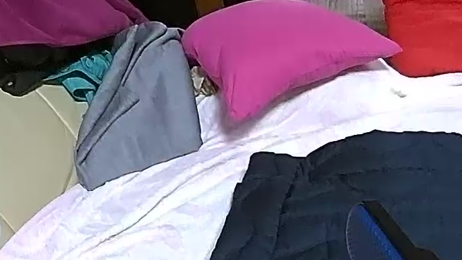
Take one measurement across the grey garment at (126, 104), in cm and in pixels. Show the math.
Physical size ~ 23.7 cm
Edges: (83, 117), (193, 85)
Apparent size = sqrt((193 - 83)**2 + (117 - 85)**2) = 115 px
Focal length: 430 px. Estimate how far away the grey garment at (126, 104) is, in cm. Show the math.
Depth = focal length * physical size / apparent size = 430 * 23.7 / 115 = 88.6 cm
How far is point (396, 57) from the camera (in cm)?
93.5
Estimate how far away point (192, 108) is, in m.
0.874
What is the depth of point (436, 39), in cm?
89.6
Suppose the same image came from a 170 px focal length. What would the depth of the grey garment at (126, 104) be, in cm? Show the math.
Depth = focal length * physical size / apparent size = 170 * 23.7 / 115 = 35.0 cm
